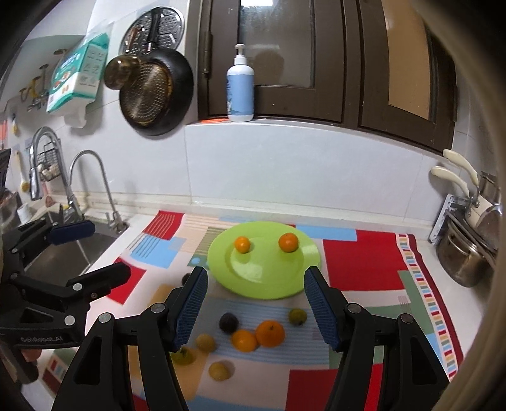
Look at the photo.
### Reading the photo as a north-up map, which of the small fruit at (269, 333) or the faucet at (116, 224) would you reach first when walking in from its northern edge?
the faucet

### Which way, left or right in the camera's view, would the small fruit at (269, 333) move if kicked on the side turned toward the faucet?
right

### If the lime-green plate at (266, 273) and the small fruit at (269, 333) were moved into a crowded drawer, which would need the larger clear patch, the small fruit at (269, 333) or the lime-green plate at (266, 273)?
the lime-green plate

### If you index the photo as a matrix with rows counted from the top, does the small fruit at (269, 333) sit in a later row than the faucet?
yes

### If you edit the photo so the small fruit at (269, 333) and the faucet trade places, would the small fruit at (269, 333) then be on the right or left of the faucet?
left

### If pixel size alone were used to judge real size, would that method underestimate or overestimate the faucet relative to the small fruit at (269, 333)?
underestimate

